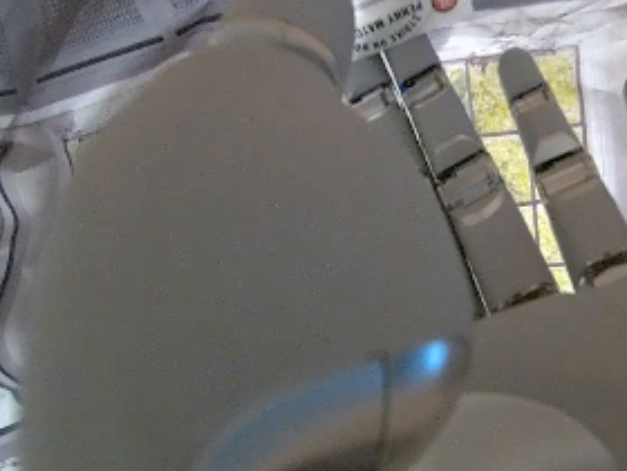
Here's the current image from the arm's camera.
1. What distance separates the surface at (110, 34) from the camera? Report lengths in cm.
~61.5 centimeters
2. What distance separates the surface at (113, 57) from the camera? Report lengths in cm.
~62.5 centimeters
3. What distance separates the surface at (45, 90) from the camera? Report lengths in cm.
~68.9 centimeters
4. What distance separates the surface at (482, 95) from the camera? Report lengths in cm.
~45.8 centimeters
